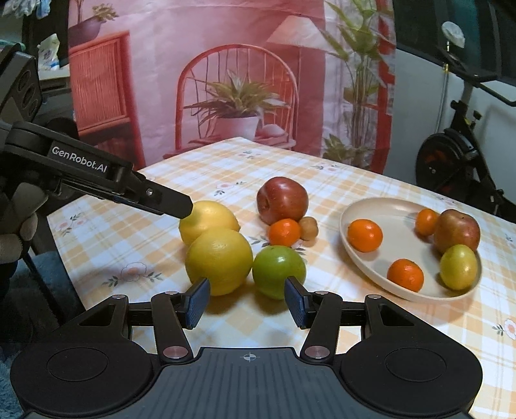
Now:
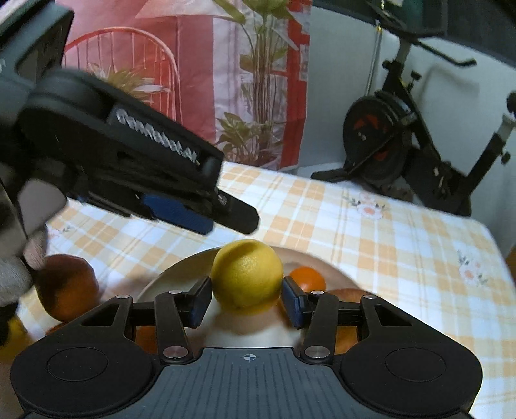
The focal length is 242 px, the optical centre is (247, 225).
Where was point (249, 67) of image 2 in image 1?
[350, 98]
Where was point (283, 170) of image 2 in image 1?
hidden
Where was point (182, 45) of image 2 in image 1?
[301, 72]
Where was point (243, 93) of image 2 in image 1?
[344, 120]
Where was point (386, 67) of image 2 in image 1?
[453, 106]
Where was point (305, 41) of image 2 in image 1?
[391, 80]
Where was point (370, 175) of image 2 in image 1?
hidden
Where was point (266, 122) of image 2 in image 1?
[360, 147]
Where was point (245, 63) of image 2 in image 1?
[347, 94]
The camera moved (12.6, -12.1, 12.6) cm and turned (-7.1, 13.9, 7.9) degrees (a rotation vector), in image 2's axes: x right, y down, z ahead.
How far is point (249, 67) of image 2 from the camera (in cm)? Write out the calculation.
Same point in image 1: (350, 98)
Lens distortion: too large to triangulate
Depth by eye: about 64.7 cm
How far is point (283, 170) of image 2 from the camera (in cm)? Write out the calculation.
Same point in image 1: hidden, so can't triangulate
Depth by eye: about 99.9 cm
